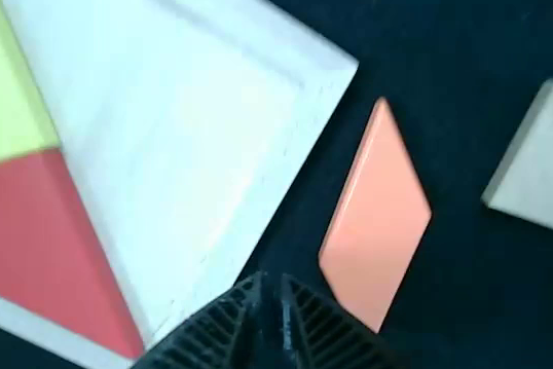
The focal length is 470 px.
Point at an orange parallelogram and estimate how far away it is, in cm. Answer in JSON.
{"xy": [376, 219], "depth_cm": 14.3}
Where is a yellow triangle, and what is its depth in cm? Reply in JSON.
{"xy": [4, 89], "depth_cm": 12.9}
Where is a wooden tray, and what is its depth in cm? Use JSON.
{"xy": [318, 65], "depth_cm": 12.8}
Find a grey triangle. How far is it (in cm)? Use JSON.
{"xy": [548, 173], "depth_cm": 13.3}
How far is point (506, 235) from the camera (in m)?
0.15
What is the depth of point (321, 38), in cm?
12.8
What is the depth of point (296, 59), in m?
0.13
